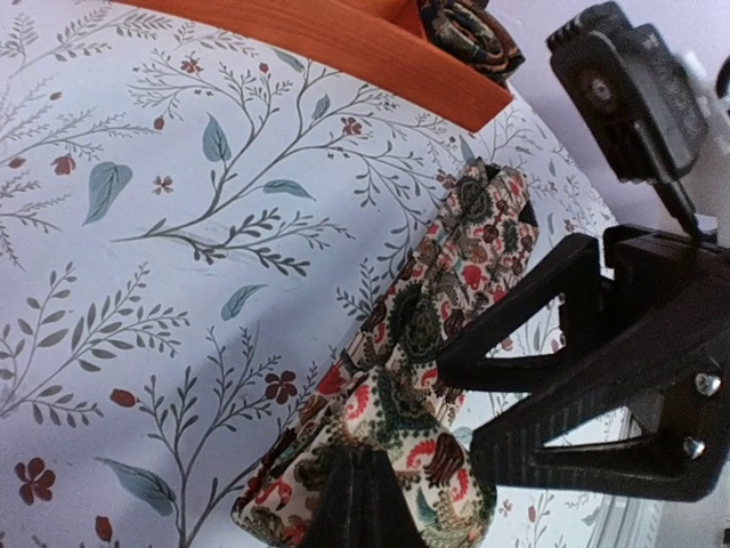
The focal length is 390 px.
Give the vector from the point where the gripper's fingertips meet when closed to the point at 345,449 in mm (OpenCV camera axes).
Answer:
(-5, -4, 1)

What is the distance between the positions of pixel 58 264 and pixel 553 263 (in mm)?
193

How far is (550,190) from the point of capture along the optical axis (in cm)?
34.8

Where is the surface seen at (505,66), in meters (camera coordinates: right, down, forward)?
(0.114, -0.159, 0.265)

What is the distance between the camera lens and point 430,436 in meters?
0.10

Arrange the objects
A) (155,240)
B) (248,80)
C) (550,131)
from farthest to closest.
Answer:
(550,131) → (248,80) → (155,240)

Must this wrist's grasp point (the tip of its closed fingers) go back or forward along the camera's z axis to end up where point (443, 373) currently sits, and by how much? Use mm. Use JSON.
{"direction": "forward", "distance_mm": 47}

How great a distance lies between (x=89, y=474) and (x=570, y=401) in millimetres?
149

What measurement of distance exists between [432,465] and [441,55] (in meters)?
0.25

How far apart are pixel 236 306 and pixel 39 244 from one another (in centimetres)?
8.9

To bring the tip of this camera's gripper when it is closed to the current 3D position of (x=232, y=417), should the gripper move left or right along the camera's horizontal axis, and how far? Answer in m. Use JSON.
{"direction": "left", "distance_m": 0.049}

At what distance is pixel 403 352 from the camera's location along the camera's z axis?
170 mm

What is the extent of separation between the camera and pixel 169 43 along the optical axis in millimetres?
190

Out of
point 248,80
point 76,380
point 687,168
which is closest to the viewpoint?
point 687,168

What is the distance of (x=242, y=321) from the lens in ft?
0.50

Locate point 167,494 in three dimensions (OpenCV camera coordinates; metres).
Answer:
(-0.069, 0.080, 0.111)

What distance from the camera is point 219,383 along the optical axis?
13.8cm

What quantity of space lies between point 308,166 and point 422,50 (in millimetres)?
123

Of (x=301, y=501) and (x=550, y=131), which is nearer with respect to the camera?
(x=301, y=501)

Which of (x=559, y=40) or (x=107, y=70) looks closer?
(x=559, y=40)

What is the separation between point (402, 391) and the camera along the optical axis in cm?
11.1

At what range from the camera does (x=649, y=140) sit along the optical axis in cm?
8.2

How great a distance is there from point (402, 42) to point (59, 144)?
0.21 meters

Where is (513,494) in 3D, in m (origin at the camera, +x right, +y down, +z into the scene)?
(0.086, 0.128, 0.183)

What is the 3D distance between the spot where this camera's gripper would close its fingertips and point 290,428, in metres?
0.06

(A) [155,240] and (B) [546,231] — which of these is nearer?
(A) [155,240]

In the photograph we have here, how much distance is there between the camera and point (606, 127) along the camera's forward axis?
9.8cm
